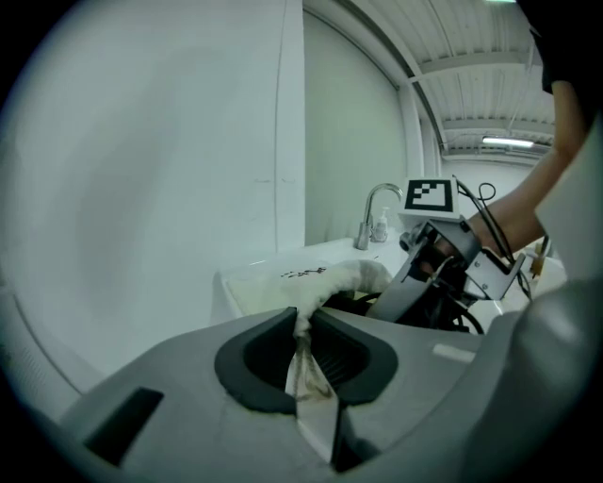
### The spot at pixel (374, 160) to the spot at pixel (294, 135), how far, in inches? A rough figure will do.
29

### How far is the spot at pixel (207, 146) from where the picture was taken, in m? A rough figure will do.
0.24

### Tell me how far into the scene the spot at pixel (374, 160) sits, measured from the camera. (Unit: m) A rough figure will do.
0.84

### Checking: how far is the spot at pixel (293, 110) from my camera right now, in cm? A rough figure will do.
33

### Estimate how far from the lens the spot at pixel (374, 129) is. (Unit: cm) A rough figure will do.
80

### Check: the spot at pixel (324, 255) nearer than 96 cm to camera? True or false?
true

